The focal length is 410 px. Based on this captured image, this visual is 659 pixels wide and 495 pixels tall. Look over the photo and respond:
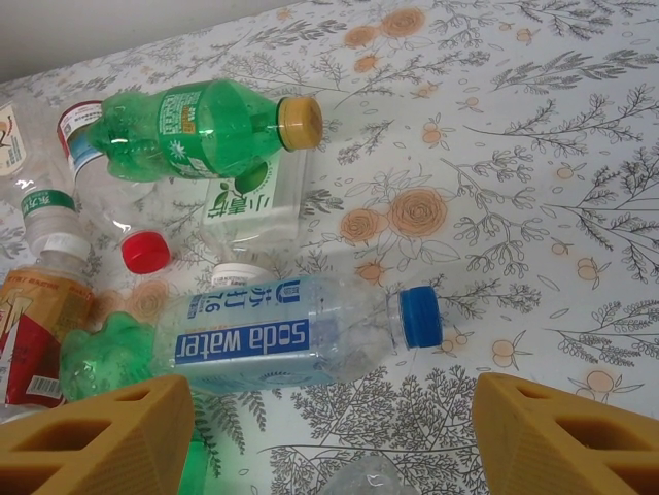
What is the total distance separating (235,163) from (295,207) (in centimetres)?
5.2

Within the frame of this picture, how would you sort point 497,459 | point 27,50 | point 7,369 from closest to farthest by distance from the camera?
point 497,459 → point 7,369 → point 27,50

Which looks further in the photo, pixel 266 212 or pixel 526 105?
pixel 526 105

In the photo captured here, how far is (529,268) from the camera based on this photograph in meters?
0.241

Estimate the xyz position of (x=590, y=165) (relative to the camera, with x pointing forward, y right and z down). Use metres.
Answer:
(0.258, 0.167, -0.052)

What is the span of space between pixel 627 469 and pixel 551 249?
20.8cm

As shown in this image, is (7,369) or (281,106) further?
(7,369)

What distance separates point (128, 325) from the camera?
0.833 feet

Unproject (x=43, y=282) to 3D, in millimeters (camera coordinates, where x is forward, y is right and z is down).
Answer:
(286, -204, 25)

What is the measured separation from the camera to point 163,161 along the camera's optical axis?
260mm

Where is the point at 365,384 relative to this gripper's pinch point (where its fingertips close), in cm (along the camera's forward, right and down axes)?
(14.7, 2.0, 4.7)

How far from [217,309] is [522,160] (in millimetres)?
219

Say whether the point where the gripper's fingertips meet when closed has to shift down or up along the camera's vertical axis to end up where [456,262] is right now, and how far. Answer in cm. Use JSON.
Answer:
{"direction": "up", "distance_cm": 2.4}

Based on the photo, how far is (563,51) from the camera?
0.994ft

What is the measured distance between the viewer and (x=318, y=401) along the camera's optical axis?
244mm

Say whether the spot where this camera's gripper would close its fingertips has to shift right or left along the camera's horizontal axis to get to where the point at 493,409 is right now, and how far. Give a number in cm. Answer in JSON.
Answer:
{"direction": "right", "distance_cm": 3.3}

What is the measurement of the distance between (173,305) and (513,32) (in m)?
0.330

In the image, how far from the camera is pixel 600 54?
11.51 inches

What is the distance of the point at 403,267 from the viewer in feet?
0.870

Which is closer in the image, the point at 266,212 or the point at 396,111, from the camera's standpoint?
the point at 266,212

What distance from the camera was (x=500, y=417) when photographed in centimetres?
8.0

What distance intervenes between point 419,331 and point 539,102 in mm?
199

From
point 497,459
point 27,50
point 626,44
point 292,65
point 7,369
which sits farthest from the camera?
point 27,50

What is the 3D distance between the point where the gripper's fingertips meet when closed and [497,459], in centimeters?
3.7

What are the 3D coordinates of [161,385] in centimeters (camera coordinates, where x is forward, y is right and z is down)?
(8.4, -3.5, 2.9)

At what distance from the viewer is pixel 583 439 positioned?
0.236 feet

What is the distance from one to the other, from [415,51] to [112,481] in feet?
1.205
